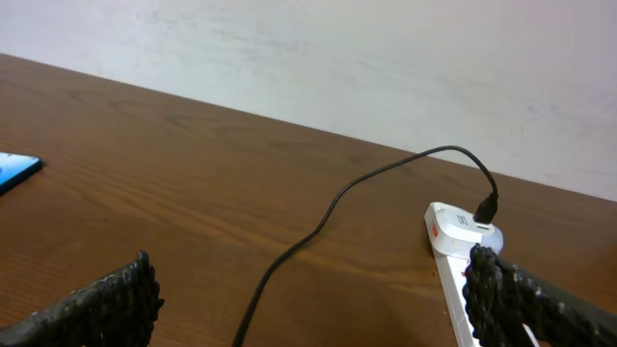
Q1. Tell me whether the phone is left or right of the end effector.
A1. The answer is left.

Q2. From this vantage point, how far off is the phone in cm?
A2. It's roughly 36 cm from the lens.

